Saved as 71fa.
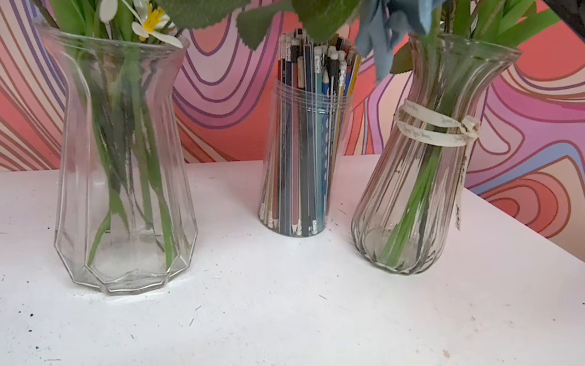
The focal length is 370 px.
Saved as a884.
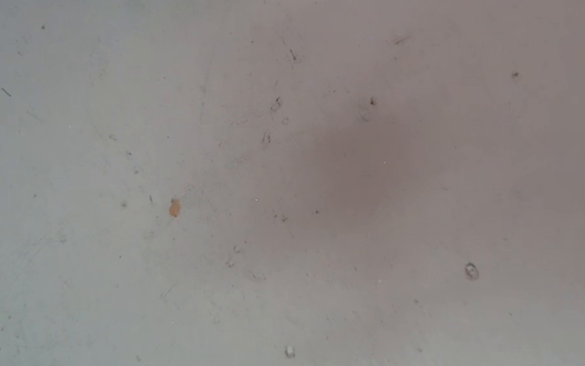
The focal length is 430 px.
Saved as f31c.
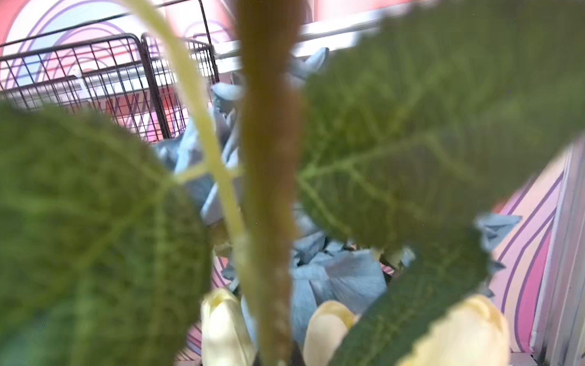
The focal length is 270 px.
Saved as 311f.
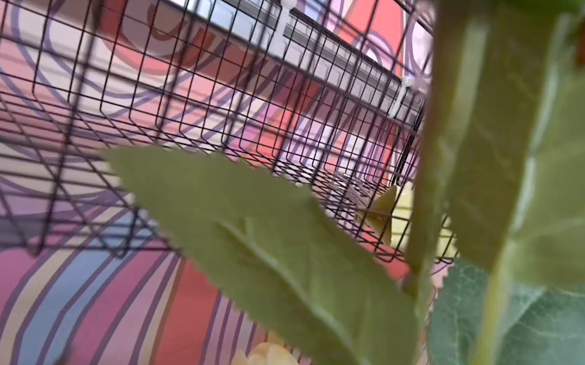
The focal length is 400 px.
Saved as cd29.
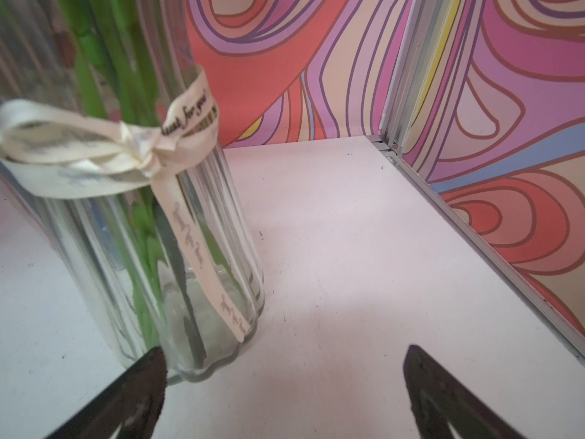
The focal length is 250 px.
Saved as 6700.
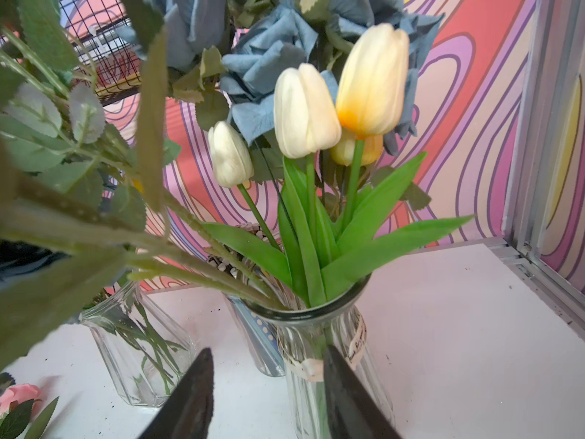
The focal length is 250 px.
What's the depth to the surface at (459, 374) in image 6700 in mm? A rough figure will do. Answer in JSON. {"result_mm": 298}
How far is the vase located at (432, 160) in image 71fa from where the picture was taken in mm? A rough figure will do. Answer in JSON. {"result_mm": 345}
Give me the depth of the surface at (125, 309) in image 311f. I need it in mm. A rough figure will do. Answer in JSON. {"result_mm": 303}
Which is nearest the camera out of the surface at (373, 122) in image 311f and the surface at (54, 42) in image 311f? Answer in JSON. {"result": "surface at (54, 42) in image 311f"}
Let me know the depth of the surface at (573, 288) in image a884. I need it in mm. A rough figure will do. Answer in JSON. {"result_mm": 156}
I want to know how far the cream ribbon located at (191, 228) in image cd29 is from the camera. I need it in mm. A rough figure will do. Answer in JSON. {"result_mm": 101}
